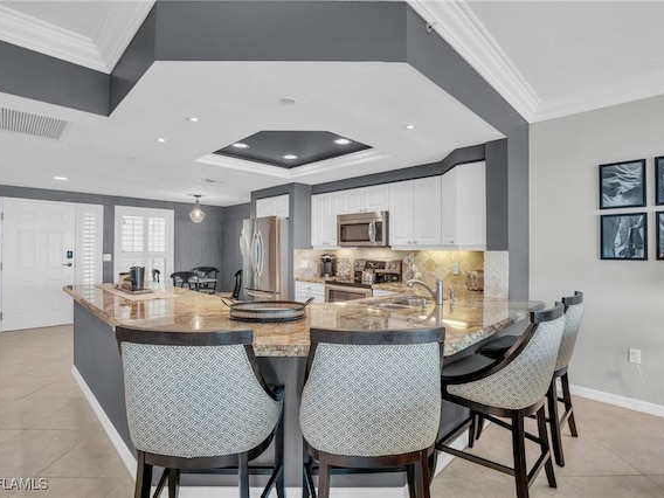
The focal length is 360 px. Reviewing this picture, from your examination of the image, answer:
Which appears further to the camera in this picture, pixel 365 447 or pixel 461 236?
pixel 461 236

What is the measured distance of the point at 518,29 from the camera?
2.26 metres

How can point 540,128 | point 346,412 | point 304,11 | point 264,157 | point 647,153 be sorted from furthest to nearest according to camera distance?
point 264,157, point 540,128, point 647,153, point 304,11, point 346,412

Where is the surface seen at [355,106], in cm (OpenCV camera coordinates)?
(17, -98, 251)

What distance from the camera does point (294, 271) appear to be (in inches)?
219

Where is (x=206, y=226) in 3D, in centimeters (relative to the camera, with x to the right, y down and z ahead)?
(-286, -52, 842)

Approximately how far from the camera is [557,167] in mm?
3323

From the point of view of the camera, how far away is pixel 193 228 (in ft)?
27.0

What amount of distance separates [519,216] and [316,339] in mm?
2840

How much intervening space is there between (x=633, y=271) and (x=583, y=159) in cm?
104

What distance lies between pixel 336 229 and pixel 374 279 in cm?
93

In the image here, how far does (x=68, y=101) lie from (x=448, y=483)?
3.41m

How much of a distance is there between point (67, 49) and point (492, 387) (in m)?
3.22

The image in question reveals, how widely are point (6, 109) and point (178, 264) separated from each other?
5604 mm

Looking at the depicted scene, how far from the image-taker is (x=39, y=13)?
2148 mm

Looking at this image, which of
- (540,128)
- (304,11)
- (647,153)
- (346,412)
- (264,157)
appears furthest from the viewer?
(264,157)

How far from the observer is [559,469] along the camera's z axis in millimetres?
2173

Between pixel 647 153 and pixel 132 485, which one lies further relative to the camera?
pixel 647 153

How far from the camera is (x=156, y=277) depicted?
4393mm

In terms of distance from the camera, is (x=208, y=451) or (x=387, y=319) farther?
(x=387, y=319)

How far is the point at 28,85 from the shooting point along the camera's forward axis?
2341mm

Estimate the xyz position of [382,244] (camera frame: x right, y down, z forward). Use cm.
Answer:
(66, -5, 465)

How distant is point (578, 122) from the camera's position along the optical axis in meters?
3.20
